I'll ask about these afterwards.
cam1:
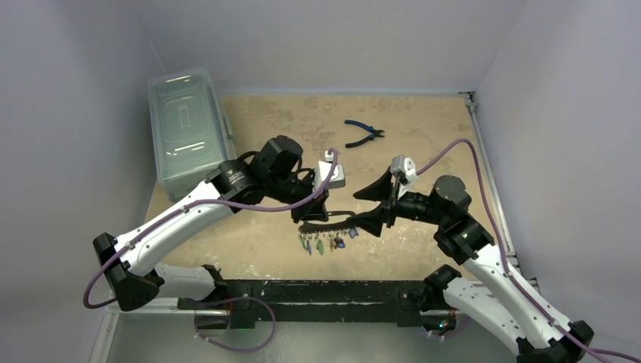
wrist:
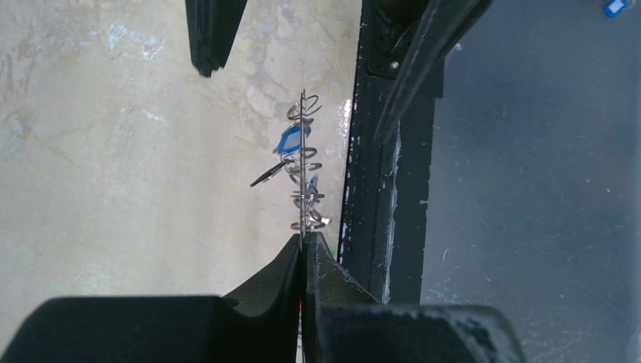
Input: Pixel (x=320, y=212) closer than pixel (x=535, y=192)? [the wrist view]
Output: yes
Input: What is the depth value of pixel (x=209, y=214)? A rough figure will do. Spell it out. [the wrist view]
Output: fifteen inches
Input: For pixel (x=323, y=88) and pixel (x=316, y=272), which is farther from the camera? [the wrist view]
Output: pixel (x=323, y=88)
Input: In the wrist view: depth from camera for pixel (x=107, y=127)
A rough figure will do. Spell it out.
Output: fourteen inches
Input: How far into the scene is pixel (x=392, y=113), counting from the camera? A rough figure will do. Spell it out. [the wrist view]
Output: four inches
